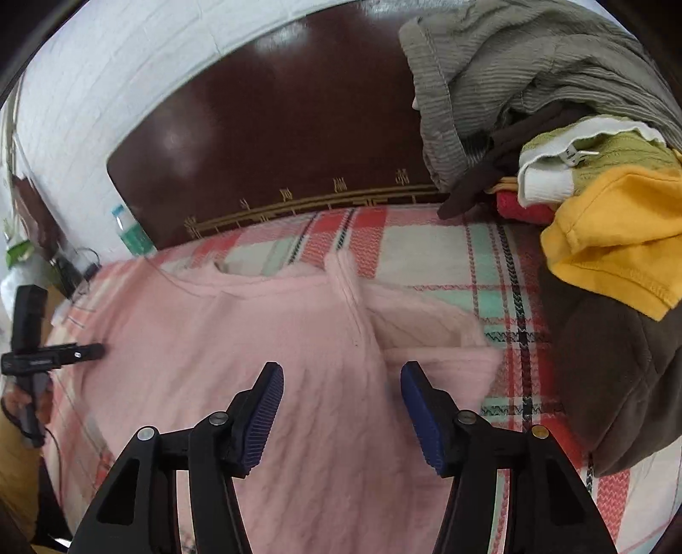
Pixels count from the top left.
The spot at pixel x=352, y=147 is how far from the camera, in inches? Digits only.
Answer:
10.0
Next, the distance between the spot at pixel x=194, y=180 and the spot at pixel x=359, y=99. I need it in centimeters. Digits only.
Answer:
27.0
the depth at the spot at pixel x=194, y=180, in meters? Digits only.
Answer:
0.327
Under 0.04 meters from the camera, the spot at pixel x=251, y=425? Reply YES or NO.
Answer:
NO
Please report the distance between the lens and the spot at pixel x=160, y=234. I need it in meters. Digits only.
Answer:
0.443
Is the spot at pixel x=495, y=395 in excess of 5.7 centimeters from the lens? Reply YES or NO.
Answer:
YES
